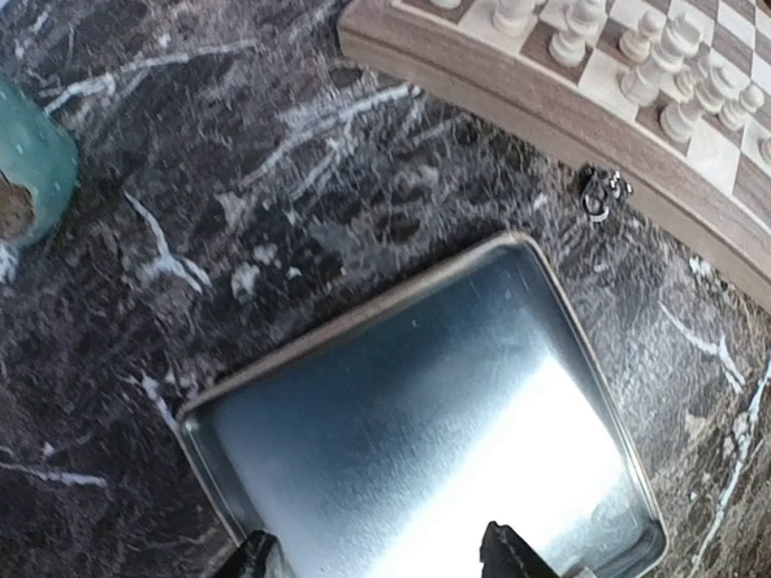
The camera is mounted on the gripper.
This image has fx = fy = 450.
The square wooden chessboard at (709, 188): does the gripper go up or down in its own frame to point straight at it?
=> up
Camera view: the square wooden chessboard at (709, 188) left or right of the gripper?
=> right
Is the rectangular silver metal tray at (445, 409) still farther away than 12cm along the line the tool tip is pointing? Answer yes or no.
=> no
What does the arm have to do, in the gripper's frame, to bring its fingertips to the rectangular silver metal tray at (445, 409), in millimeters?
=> 27mm right, 22mm down, 85mm forward
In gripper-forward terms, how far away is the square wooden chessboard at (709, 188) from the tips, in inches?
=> 4.3in
